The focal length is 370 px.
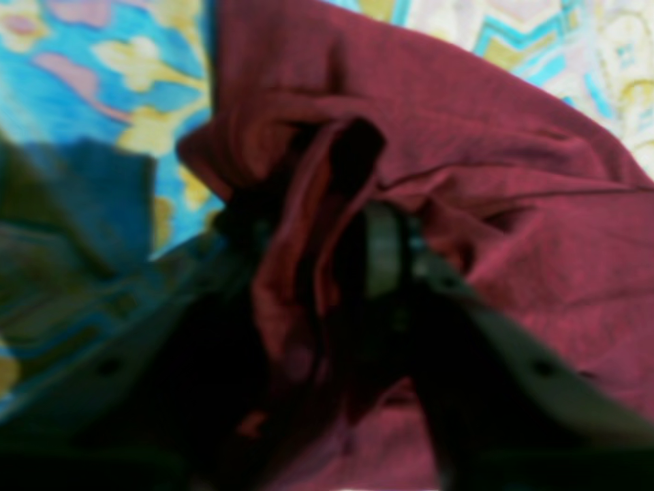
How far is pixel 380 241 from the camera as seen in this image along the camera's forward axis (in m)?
0.091

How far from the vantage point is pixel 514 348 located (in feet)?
0.208

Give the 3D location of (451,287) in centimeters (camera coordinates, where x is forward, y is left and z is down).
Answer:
(8.0, -2.7, 0.9)

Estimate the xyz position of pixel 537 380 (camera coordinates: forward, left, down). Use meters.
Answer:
(0.057, -0.033, 0.021)

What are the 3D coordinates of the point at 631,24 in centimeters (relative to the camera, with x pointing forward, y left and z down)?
(13.3, -11.3, -8.2)

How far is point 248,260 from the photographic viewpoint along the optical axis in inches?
3.54

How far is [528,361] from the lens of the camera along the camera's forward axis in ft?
0.199

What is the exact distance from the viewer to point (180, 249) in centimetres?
10.0

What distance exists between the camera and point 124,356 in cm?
6.2

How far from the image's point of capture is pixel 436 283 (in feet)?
0.270

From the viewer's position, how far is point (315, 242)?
97 millimetres

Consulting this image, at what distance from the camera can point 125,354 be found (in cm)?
6.3
